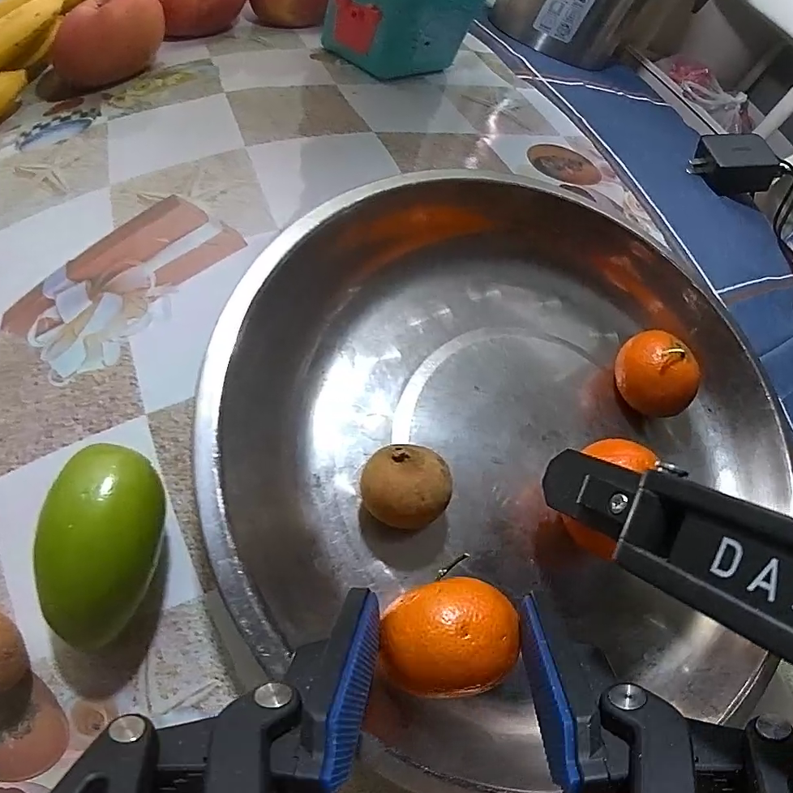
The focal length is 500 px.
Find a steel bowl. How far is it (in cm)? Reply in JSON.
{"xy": [241, 385], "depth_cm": 12.8}
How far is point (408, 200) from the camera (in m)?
0.17
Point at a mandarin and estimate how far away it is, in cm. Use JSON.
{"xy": [447, 636], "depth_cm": 10.9}
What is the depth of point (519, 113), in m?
0.26
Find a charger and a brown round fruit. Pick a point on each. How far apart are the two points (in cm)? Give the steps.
Charger: at (735, 164), depth: about 29.3 cm
Brown round fruit: at (405, 486), depth: about 13.8 cm
Offset in the image plane: about 35.0 cm
Depth offset = 29.3 - 13.8 = 15.5 cm
Straight-line distance = sqrt(offset in the image plane^2 + depth offset^2) = sqrt(35.0^2 + 15.5^2) = 38.3 cm
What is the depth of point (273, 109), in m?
0.20
